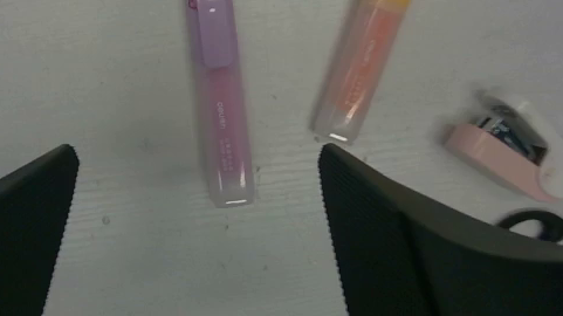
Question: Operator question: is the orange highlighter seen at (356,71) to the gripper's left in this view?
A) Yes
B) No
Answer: B

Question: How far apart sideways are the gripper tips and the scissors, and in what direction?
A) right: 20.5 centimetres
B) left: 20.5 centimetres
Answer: A

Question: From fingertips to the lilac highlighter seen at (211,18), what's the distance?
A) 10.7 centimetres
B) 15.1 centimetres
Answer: A

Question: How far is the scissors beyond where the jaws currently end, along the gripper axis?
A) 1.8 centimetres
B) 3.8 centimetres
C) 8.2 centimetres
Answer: B

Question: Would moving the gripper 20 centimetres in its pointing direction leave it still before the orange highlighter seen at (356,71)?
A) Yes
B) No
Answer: B

